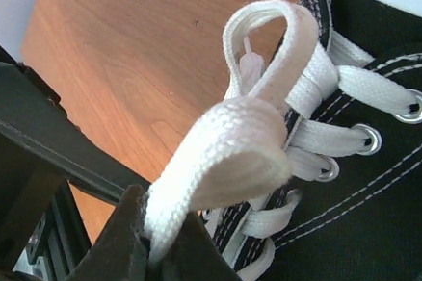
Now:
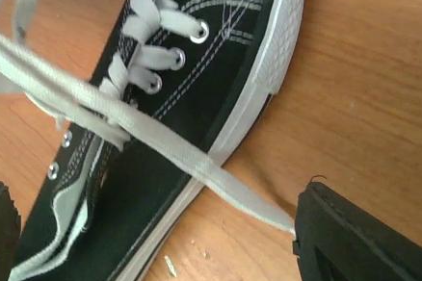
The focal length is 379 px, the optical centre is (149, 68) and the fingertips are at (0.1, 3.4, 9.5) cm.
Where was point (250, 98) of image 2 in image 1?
out of view
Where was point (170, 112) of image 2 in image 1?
[353, 216]
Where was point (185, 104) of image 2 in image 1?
[381, 211]
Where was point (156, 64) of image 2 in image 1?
[331, 149]
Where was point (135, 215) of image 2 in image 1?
out of view
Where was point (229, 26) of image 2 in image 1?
out of view
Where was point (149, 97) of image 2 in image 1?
[319, 187]
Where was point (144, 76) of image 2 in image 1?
[310, 163]
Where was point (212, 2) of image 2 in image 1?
out of view
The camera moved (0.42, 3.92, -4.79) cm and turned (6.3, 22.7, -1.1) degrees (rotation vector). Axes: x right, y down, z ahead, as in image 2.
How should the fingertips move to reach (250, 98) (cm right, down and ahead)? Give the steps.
In image 1: out of view, so can't triangulate
Depth ≈ 15.8 cm
Right of the camera = (x - centre x) × depth / focal length = (250 - 149) × 15.8 / 379 = 4.2 cm
Down from the camera = (y - centre y) × depth / focal length = (98 - 68) × 15.8 / 379 = 1.3 cm
From the fingertips = (right, down, depth) - fingertips = (4.2, 1.3, 15.8) - (0.1, 3.4, 9.5) = (4.1, -2.1, 6.3) cm
Between the fingers? no
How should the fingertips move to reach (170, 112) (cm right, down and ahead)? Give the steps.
In image 1: (353, 216)
Lens distortion: small
Without the rotation = (353, 216) rotated by (-6.3, -22.7, 1.1) degrees = (188, 248)
Parallax in y = 248 - 112 = 136 px
Pixels from centre = 248 - 68 = 180 px
Depth = (focal length × move down - pixels from centre × move ahead) / parallax = (379 × 3.92 - 180 × (-4.79)) / 136 = (1485.68 - (-862.2)) / 136 = 2347.88 / 136 = 17.3 cm
Right of the camera = (x - centre x) × depth / focal length = (170 - 149) × 17.3 / 379 = 1.0 cm
Down from the camera = (y - centre y) × depth / focal length = (112 - 68) × 17.3 / 379 = 2.0 cm
From the fingertips = (right, down, depth) - fingertips = (1.0, 2.0, 17.3) - (0.1, 3.4, 9.5) = (0.9, -1.4, 7.8) cm
Between the fingers? no
